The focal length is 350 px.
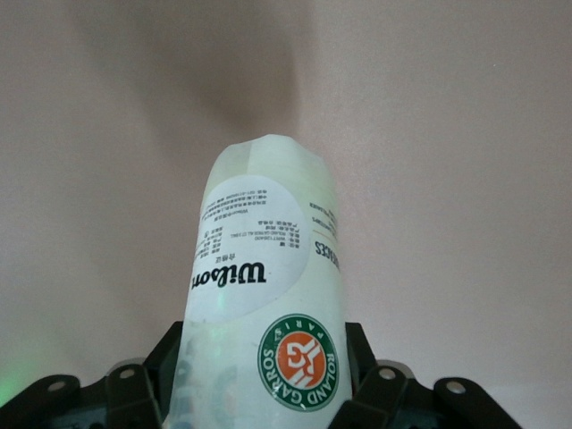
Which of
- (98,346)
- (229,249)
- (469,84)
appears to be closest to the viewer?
(229,249)

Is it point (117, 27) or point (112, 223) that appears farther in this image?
point (112, 223)

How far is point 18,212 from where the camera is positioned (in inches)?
11.88

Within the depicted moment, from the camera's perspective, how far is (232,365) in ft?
0.401

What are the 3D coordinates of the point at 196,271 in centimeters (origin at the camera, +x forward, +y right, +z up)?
(15.7, -4.2, -2.4)

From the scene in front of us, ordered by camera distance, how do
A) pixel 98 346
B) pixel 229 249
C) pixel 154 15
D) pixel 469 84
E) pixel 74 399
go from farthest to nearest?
pixel 98 346 > pixel 469 84 > pixel 154 15 > pixel 229 249 > pixel 74 399

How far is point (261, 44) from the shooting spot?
0.756ft

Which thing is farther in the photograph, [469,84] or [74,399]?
[469,84]

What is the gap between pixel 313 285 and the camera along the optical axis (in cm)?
14.2

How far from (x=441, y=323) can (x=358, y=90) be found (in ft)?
0.917

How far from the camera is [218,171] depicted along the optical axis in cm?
17.9

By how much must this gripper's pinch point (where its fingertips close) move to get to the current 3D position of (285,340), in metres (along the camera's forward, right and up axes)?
(-0.037, 0.009, 0.018)

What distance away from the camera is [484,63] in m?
0.237

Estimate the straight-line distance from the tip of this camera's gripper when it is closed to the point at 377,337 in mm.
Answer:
271

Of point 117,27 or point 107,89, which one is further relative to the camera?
point 107,89

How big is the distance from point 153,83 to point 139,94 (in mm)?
13

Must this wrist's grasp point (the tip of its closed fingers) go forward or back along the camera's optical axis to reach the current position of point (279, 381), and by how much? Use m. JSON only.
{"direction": "back", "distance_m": 0.045}

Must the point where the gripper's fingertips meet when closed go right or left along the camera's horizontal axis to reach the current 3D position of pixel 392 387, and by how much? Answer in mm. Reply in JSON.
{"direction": "right", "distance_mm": 42}

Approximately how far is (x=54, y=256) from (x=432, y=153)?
1.166 ft

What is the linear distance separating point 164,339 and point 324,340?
63mm

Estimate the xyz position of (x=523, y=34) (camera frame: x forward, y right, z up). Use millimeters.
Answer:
(228, 155, 122)

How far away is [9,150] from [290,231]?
25.8 cm

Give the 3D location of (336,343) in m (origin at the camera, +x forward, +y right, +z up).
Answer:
(0.134, 0.018, -0.048)

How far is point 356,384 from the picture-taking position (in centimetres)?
12.5

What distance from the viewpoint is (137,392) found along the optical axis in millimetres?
100

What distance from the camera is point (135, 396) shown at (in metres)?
0.097

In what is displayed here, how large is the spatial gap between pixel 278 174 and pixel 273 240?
0.035 m
